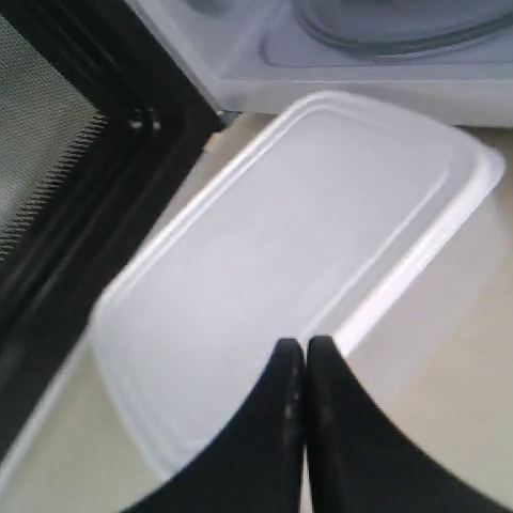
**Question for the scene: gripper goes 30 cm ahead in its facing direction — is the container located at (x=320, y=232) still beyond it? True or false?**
false

